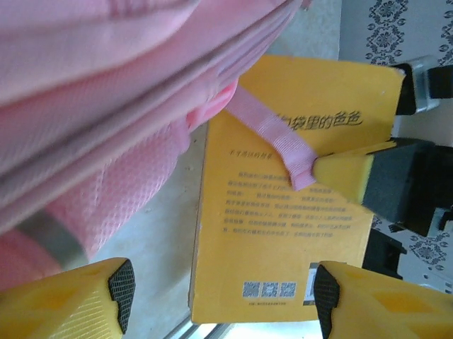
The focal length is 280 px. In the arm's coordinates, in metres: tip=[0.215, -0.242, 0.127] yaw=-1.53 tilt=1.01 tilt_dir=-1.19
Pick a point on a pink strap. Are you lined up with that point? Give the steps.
Pink strap: pixel (298, 155)
Spot straight below the gripper: (56, 212)
Gap right in the picture: about 0.123 m
Gap up in the picture: about 0.027 m
Picture right, in the arm's axes = (cos(yaw), sin(yaw)) = (cos(-1.53), sin(-1.53)) = (0.041, -0.999)
Picture up, in the arm's axes = (-sin(yaw), cos(yaw)) = (0.999, 0.041)
Move = gap right * picture right + gap up * picture up = 0.123 * (0.041, -0.999) + 0.027 * (0.999, 0.041) = (0.032, -0.122) m
Target = tip + move = (0.215, -0.242) + (0.032, -0.122) = (0.247, -0.364) m
Distance to move = sqrt(0.032^2 + (-0.122)^2) = 0.126 m
Lined up (within 0.02 m)? 0.126 >= 0.02, so no
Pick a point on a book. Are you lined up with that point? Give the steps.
Book: pixel (265, 233)
Spot straight below the gripper: (56, 212)
Gap right in the picture: about 0.114 m
Gap up in the picture: about -0.033 m
Picture right, in the arm's axes = (cos(yaw), sin(yaw)) = (cos(-1.53), sin(-1.53)) = (0.041, -0.999)
Picture up, in the arm's axes = (-sin(yaw), cos(yaw)) = (0.999, 0.041)
Move = gap right * picture right + gap up * picture up = 0.114 * (0.041, -0.999) + (-0.033) * (0.999, 0.041) = (-0.028, -0.115) m
Target = tip + move = (0.215, -0.242) + (-0.028, -0.115) = (0.187, -0.357) m
Distance to move = sqrt((-0.028)^2 + (-0.115)^2) = 0.118 m
Lined up (within 0.02 m)? 0.118 >= 0.02, so no
